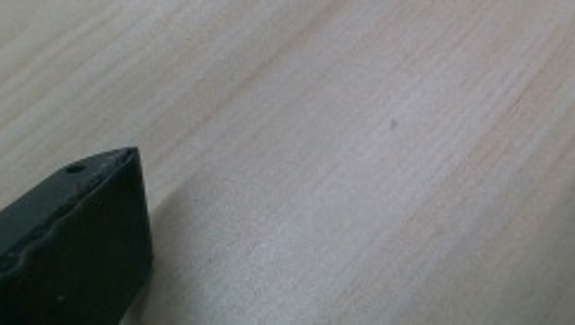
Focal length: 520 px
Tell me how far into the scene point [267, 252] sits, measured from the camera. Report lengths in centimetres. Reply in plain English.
The z-distance from the camera to point [267, 252] is 10.3 centimetres.
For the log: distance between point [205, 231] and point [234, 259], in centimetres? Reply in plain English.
From point [205, 231] to point [234, 259] it is 0.8 centimetres.
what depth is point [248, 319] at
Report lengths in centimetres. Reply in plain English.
The estimated depth of point [248, 319] from the camera is 9.8 centimetres.
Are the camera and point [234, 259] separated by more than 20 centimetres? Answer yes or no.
No
